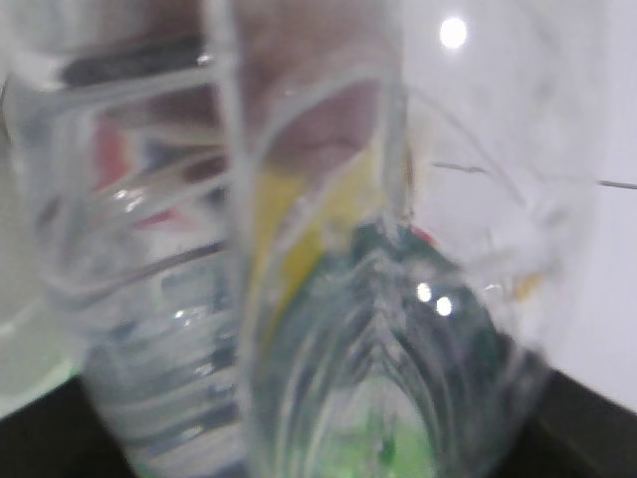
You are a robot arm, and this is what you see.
The scene depth at pixel (64, 462) is 60 mm.
